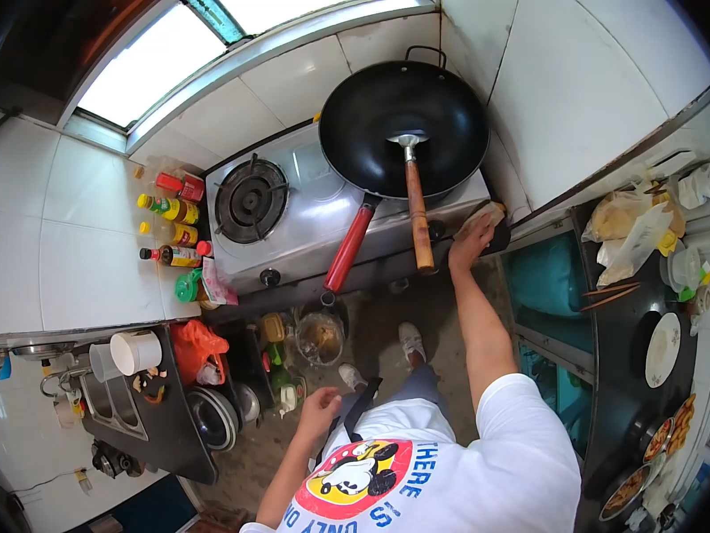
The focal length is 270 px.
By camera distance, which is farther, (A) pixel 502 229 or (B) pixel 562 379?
(B) pixel 562 379

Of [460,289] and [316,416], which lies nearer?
[316,416]

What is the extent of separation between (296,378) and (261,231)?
0.966 meters

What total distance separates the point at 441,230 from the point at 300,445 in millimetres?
523

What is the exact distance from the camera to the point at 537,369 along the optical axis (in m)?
0.988

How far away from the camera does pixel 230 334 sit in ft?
3.557

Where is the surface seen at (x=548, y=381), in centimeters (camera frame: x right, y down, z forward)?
(90.7, 52.9, 95.1)

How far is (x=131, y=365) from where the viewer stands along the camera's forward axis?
516 mm

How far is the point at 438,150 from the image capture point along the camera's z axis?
50.4cm

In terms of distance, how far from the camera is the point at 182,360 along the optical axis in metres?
0.715

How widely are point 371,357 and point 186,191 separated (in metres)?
1.111

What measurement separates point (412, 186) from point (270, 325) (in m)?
1.031

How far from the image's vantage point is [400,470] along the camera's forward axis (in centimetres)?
22.0

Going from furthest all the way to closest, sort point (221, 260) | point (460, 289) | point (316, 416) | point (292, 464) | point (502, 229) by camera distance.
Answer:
point (221, 260) → point (502, 229) → point (460, 289) → point (316, 416) → point (292, 464)

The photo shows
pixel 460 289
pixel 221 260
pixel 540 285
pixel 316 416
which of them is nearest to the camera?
pixel 316 416

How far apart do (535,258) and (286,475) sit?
38.47 inches

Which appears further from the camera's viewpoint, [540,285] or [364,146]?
[540,285]

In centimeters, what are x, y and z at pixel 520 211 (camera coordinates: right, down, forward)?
(36.7, -12.1, 51.4)

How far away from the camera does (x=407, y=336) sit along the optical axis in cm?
122.1

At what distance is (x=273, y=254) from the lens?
26.42 inches

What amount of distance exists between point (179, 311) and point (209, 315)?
0.375 ft

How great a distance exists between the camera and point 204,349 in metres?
0.761

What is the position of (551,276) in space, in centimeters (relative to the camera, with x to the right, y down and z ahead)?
(64.9, 2.9, 72.6)
